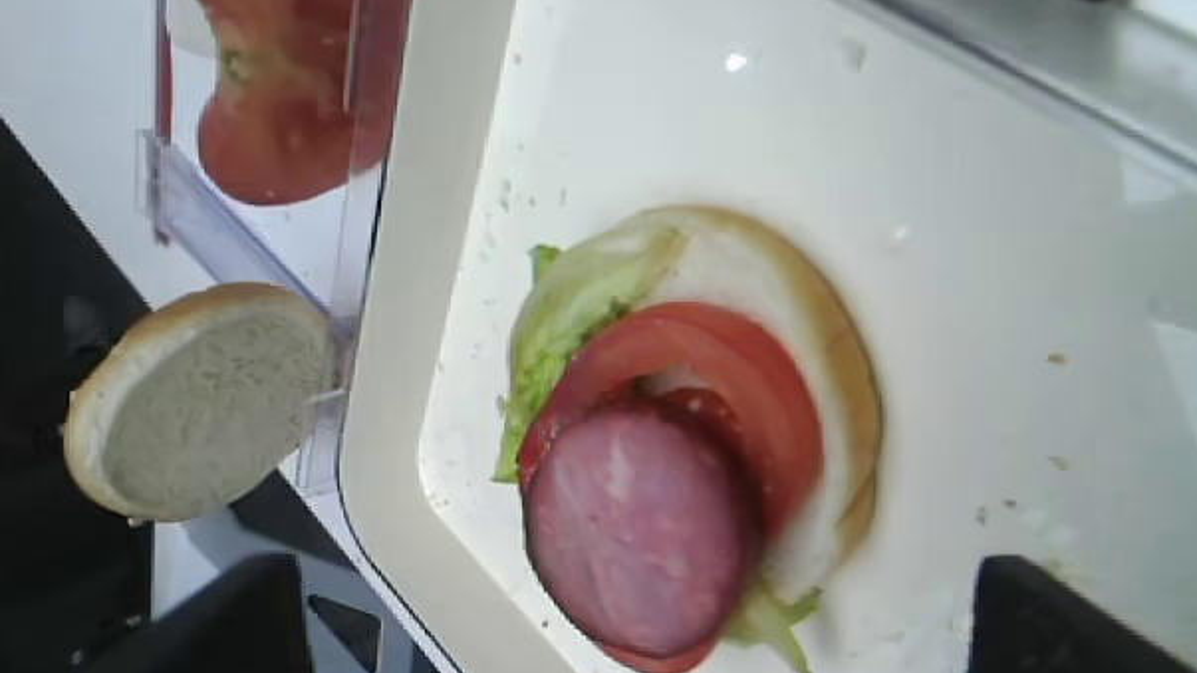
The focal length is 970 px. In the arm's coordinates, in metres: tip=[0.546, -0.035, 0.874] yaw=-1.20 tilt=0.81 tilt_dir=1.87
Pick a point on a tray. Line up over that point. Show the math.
Tray: at (1047, 292)
Where the gripper would land: (1001, 432)
Gap right in the picture ≈ 0.004 m
Gap up in the picture ≈ 0.027 m
Picture right, in the arm's axes = (cos(yaw), sin(yaw)) = (cos(-1.20), sin(-1.20)) = (0.362, -0.932)
Picture up, in the arm's axes = (-sin(yaw), cos(yaw)) = (0.932, 0.362)
Move = gap right × picture right + gap up × picture up = 0.004 × (0.362, -0.932) + 0.027 × (0.932, 0.362) = (0.027, 0.006) m
Target = tip + move = (0.546, -0.035) + (0.027, 0.006) = (0.573, -0.029) m
Length of the move = √(0.027² + 0.006²) = 0.028 m
Lined up before the move (within 0.02 m)? 0.028 ≥ 0.02, so no
